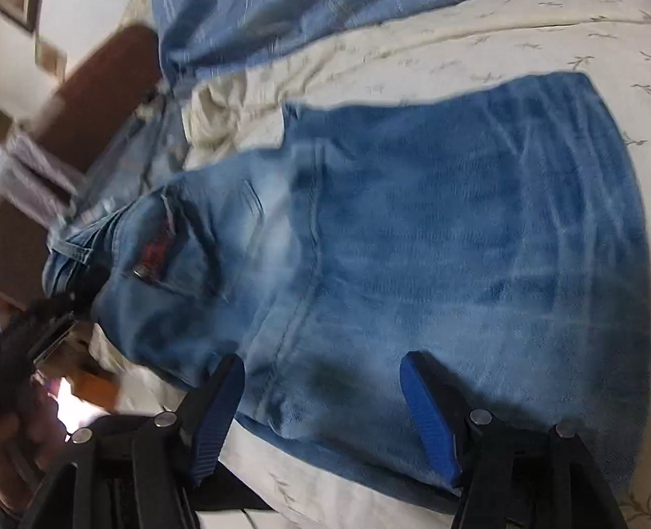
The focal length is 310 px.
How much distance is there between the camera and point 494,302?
0.348 feet

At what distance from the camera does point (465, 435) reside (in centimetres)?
6.8

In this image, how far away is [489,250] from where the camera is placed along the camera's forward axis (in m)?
0.115

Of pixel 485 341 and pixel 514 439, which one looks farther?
pixel 485 341

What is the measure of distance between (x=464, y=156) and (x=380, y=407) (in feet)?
0.420

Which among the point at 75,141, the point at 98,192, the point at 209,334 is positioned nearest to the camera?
the point at 209,334

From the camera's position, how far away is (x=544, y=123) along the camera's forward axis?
111 millimetres

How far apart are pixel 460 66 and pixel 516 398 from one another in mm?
230

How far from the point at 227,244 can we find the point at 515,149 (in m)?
0.218

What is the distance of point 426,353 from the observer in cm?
11.7

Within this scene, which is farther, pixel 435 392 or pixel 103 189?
pixel 103 189

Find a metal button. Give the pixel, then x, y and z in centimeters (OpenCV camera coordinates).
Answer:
(143, 272), at (-15.2, 0.6, 22.4)

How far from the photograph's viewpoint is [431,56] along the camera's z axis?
0.219 meters

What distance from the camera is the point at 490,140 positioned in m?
0.132

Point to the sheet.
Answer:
(540,38)

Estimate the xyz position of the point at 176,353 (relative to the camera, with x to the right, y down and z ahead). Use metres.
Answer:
(-0.109, 0.065, 0.198)

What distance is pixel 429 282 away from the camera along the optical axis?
0.425ft

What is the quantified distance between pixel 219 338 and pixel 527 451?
0.635 ft

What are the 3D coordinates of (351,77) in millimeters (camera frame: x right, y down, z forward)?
(31, -212, 300)

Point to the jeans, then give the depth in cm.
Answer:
(439, 247), 13.3 cm
